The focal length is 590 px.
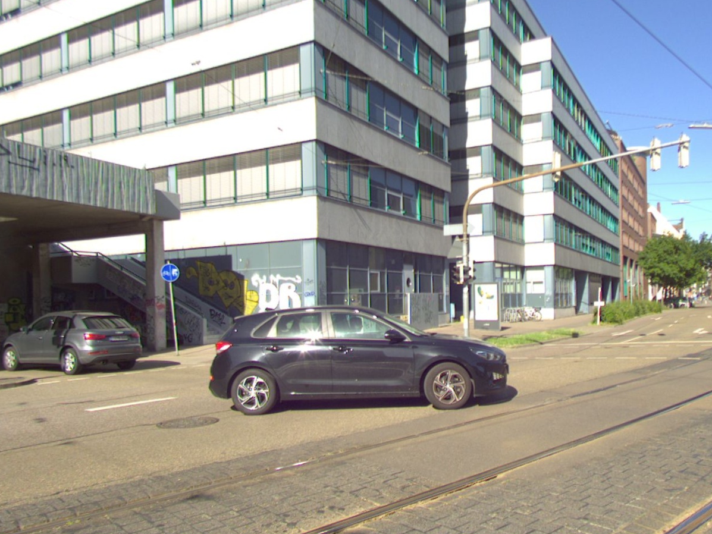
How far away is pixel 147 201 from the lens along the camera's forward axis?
20.4 meters

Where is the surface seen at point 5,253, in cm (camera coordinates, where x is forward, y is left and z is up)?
(2781, 1570, 54)

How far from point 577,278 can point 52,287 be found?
4516 centimetres

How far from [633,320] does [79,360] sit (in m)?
41.6

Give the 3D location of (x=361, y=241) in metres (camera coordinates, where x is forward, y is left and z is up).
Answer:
(26.12, -0.27, 1.10)

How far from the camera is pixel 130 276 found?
93.1 feet

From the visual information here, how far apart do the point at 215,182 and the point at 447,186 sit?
1430cm

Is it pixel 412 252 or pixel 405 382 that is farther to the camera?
pixel 412 252

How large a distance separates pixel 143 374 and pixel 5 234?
13.0 m

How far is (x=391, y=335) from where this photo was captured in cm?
817

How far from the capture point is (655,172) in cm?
1681

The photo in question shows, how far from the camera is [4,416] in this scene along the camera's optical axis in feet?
30.7

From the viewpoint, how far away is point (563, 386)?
984 centimetres

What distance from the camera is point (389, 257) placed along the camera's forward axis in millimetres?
28822

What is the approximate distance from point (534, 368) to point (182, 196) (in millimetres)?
18929

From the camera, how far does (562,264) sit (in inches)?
1819

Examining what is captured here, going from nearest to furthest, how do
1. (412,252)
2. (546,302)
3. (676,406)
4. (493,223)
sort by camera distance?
(676,406), (412,252), (493,223), (546,302)

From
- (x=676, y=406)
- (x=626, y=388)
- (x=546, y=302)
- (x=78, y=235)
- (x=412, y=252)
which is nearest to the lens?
(x=676, y=406)

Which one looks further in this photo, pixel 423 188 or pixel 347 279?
pixel 423 188

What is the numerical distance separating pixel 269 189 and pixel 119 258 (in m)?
9.33

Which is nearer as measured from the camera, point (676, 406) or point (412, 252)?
point (676, 406)

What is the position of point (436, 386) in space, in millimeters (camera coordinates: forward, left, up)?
(7713, -1077, -1527)

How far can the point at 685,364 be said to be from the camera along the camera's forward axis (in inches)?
513
